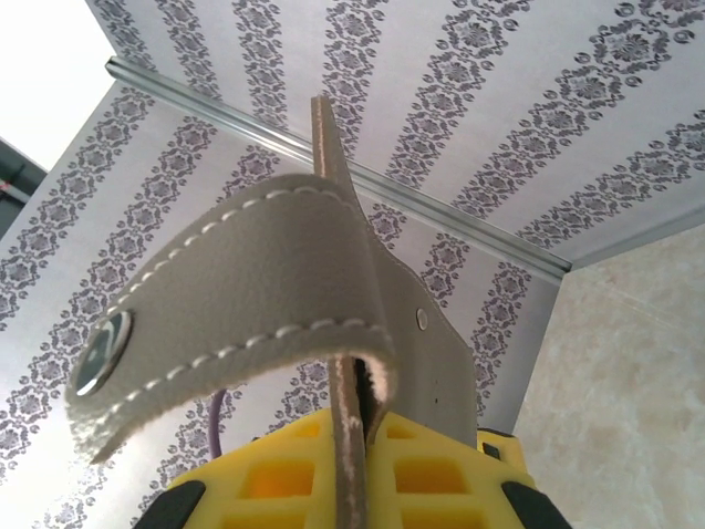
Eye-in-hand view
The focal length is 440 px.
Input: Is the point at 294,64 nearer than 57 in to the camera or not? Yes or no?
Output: yes
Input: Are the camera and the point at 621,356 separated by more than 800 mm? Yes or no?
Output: no
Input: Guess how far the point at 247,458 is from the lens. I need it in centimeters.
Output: I'd say 6.9 cm.
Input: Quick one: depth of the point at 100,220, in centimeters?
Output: That's 78.5 cm.
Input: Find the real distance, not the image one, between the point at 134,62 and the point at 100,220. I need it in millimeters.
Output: About 319 mm, straight-line.
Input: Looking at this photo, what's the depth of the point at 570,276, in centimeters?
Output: Close to 76.3 cm.
